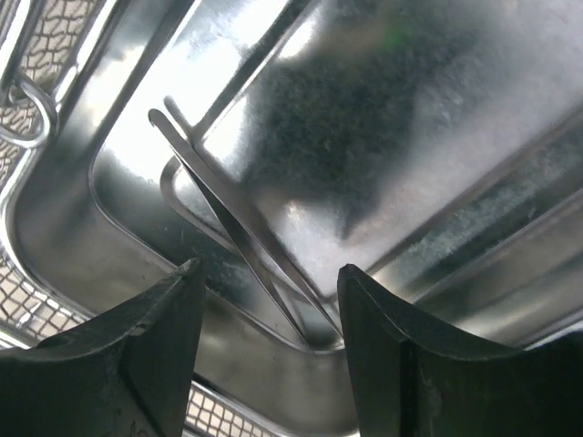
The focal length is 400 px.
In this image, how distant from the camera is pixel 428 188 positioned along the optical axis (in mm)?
150

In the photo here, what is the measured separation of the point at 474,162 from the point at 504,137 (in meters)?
0.012

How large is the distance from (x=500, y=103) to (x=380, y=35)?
4.6 centimetres

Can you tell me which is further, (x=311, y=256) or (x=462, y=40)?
(x=311, y=256)

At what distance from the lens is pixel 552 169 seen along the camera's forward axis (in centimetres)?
14.2

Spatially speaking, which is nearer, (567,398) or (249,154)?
(567,398)

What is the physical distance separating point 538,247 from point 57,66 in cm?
17.2

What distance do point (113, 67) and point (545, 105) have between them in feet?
0.474

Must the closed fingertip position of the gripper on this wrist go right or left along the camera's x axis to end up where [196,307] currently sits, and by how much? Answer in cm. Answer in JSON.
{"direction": "left", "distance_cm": 2.4}

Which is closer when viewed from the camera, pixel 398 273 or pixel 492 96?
pixel 492 96

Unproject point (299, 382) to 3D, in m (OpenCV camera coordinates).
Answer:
(0.003, 0.076, 0.182)

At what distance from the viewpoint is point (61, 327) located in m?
0.130

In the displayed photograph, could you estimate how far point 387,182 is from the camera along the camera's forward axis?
150mm

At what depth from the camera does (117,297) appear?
152 millimetres

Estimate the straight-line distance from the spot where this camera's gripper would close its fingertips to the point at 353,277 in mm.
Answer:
38

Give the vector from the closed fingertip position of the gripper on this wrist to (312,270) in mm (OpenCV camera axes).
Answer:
(18, 3, 26)

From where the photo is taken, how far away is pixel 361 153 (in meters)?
0.145

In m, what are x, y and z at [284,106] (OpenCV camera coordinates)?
(-0.003, -0.039, 0.139)

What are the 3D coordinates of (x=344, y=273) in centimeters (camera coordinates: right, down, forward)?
(1.8, 1.9, 13.3)

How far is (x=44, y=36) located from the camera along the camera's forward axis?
77mm

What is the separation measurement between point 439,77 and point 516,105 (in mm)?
28

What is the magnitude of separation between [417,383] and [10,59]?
9.7 cm

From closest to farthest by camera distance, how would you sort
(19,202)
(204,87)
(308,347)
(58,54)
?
(58,54) → (19,202) → (204,87) → (308,347)

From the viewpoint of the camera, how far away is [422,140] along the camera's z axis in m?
0.141

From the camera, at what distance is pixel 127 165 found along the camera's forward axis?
0.511ft

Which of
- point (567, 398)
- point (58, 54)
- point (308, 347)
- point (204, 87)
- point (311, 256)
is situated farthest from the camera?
point (308, 347)

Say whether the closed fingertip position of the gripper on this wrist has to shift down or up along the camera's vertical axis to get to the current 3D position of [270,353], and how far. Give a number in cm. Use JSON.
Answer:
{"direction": "down", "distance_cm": 4.5}
